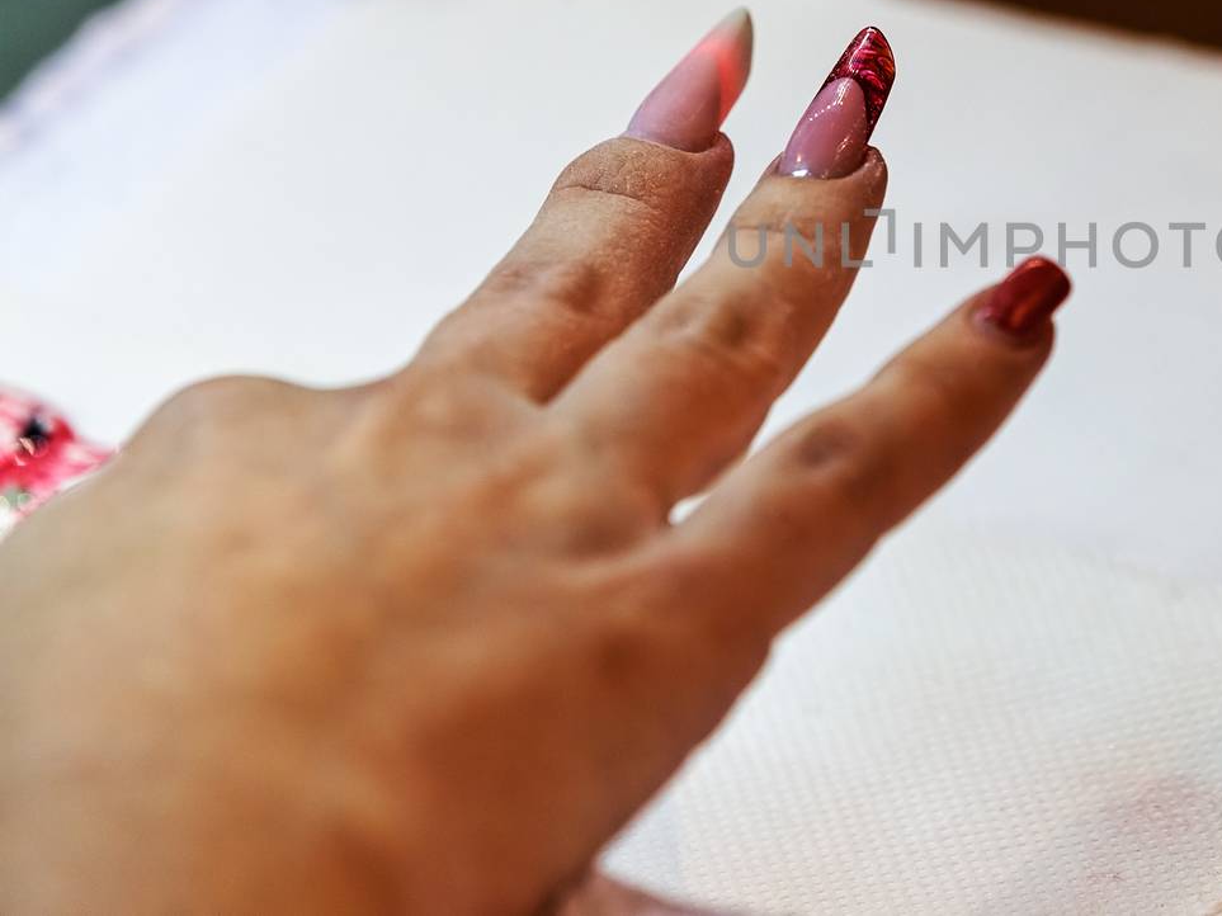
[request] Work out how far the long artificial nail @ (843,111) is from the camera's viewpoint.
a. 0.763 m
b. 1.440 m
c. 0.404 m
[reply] c.
